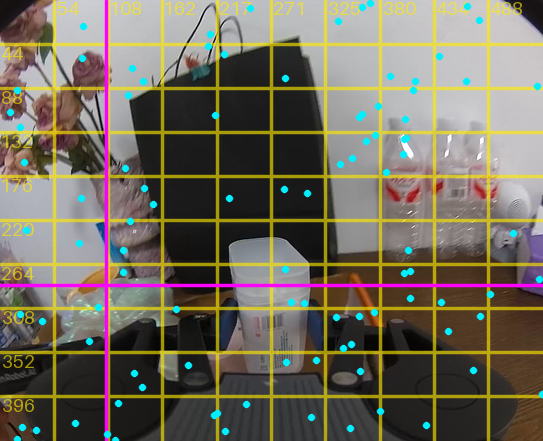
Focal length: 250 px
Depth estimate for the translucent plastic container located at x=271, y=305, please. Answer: 4.7 inches
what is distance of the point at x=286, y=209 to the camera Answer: 11.4 inches
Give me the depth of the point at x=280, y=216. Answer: 11.7 inches
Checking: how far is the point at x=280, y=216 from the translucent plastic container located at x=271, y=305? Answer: 7.4 inches
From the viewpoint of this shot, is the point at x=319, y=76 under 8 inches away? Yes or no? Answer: no
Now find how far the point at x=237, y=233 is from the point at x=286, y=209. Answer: 3.0 inches
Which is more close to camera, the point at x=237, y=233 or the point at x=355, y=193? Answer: the point at x=237, y=233
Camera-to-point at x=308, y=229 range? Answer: 11.6 inches
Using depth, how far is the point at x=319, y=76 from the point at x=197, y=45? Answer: 8.4 inches
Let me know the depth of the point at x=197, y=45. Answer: 12.3 inches
